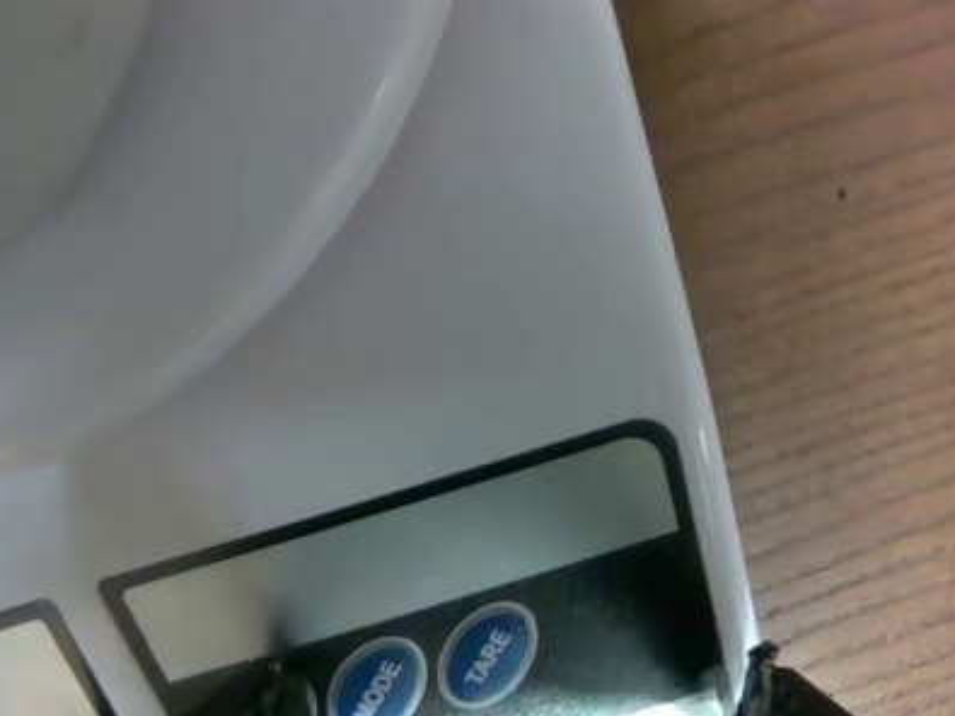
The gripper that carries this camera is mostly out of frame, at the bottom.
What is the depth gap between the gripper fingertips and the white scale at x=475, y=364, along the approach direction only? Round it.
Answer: 1 cm
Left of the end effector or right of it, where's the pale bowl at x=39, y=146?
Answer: left
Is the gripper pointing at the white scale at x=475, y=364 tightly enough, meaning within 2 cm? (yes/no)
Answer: no
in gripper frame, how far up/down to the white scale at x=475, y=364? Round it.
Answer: up: 4 cm
